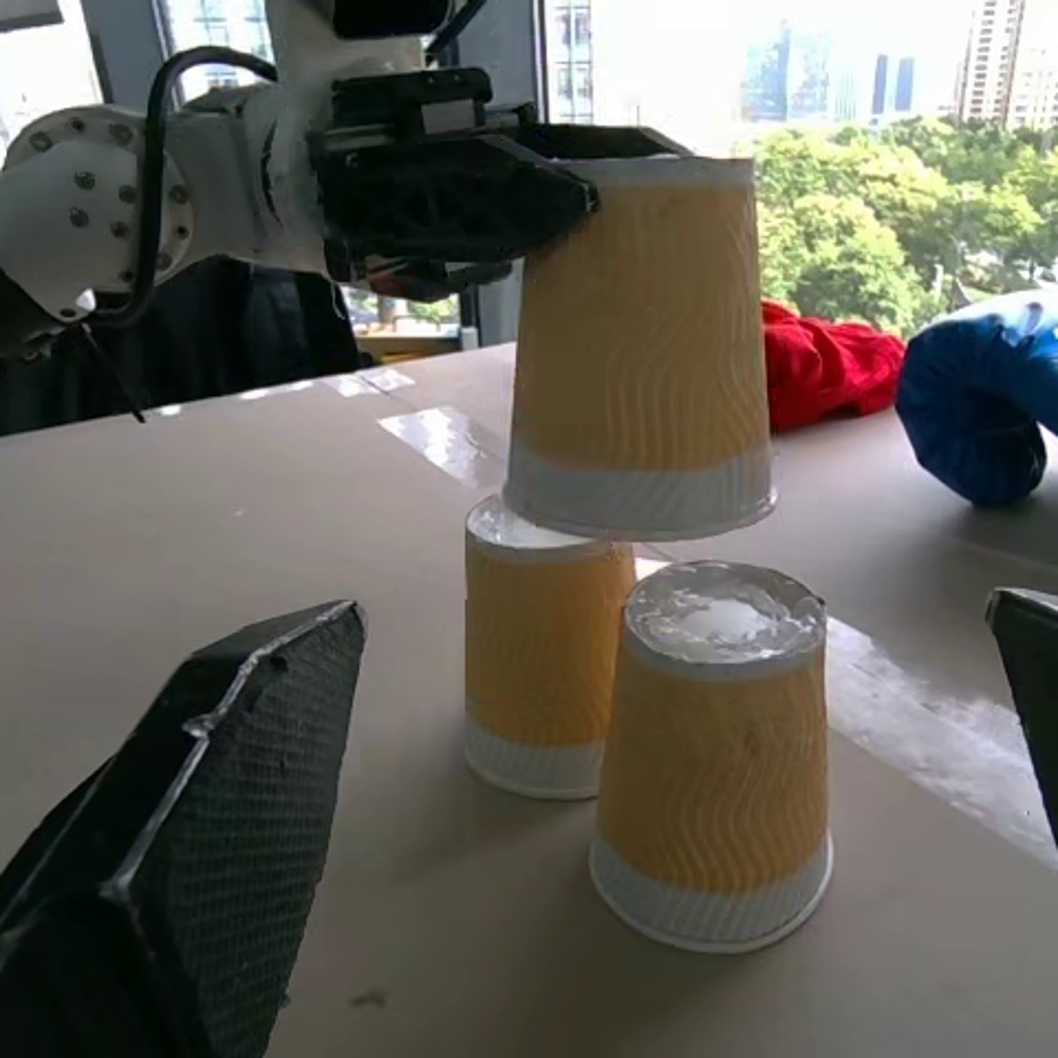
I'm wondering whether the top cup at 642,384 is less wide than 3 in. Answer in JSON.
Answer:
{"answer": true}
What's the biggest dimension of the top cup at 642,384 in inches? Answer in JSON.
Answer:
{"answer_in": 3.7}
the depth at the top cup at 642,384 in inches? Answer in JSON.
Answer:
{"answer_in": 8.8}
